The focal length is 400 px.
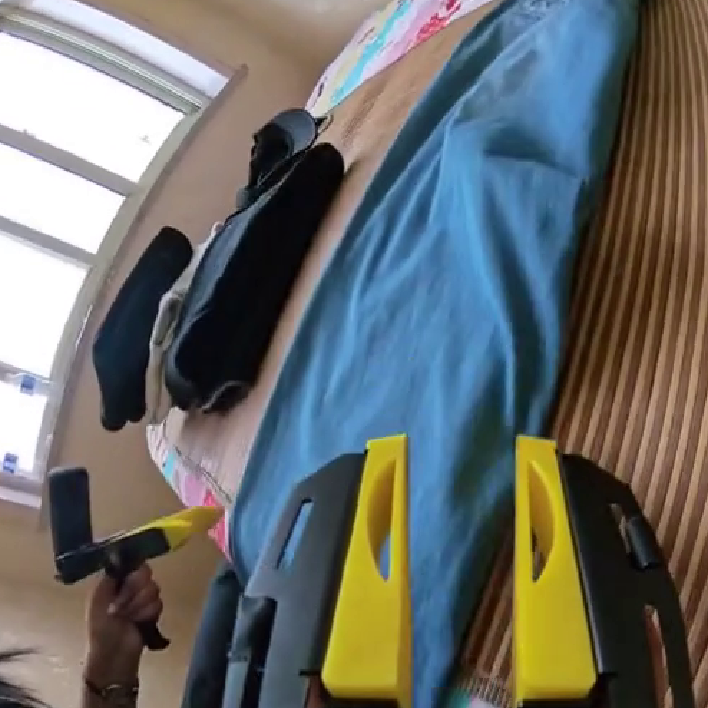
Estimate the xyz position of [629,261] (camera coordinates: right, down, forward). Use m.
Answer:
(0.133, -0.054, 0.171)

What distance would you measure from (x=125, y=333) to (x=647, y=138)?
74.0cm

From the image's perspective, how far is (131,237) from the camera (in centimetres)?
143.9

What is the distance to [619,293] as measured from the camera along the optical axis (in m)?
0.168

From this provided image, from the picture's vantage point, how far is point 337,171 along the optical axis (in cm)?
55.3

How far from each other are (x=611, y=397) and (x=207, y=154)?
178.3cm

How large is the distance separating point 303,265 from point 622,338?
0.425m

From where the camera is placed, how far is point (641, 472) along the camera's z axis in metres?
0.123

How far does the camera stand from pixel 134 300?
27.34 inches

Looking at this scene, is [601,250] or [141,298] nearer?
[601,250]

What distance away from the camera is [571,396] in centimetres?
16.5

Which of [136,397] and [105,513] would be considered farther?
[105,513]

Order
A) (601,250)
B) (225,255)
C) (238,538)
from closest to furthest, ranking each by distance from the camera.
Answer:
1. (601,250)
2. (238,538)
3. (225,255)

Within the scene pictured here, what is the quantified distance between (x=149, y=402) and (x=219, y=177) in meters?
1.200

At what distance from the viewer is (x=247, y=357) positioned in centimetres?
49.8

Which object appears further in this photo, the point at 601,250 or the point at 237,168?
the point at 237,168

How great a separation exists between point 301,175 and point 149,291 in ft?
1.176

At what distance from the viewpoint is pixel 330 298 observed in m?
0.380

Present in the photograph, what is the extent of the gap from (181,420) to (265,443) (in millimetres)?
465

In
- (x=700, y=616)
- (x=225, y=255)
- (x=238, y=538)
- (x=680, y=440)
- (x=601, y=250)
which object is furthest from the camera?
(x=225, y=255)

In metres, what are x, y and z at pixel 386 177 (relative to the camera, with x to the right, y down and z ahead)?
(0.027, -0.191, 0.426)

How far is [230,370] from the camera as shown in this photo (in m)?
0.496

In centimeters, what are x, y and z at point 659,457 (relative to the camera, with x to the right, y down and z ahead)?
(11.5, 3.5, 11.9)
